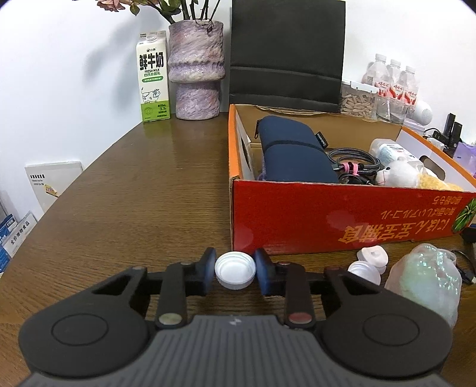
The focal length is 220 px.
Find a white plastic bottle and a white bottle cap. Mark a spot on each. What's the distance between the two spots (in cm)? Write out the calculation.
White plastic bottle: at (393, 150), depth ≈ 27.3 cm
White bottle cap: at (235, 269), depth ≈ 12.6 cm
Gap in the image plane ≈ 26.7 cm
Depth gap = 27.3 − 12.6 = 14.7 cm
Straight-line distance = √(gap in the image plane² + depth gap²) = √(26.7² + 14.7²) = 30.5 cm
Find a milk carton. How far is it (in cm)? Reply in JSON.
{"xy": [153, 80], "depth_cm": 44.9}
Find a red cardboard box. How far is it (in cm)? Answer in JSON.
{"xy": [327, 217], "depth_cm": 14.7}
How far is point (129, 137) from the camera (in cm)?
41.4
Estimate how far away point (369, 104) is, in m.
0.441
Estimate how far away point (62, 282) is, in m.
0.138
